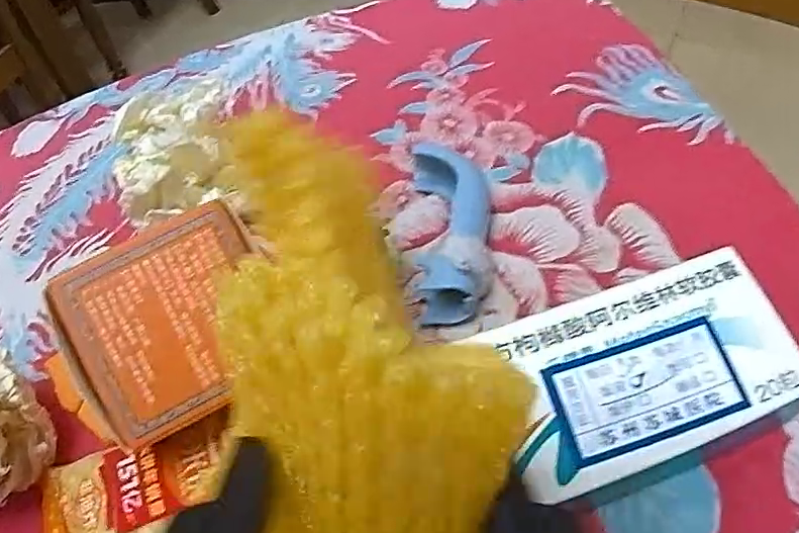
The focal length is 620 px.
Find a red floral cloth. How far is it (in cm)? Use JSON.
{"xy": [618, 176], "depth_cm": 21.1}
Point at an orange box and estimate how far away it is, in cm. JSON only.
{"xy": [135, 314], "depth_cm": 13.3}
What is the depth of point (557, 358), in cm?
14.9
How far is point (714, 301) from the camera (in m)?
0.147
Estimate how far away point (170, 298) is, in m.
0.136
